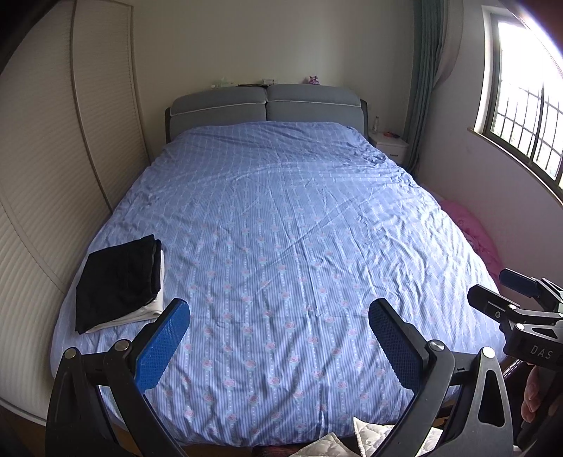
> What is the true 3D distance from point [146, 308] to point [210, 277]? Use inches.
7.4 in
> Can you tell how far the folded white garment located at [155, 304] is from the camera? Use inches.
16.9 in
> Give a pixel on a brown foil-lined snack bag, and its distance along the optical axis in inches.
I can't tell, because I don't see any brown foil-lined snack bag.
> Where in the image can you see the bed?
[282, 229]
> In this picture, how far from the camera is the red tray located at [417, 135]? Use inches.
I can't answer that: there isn't a red tray in the photo.
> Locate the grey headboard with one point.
[267, 105]
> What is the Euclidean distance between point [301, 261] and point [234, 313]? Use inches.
9.0 in
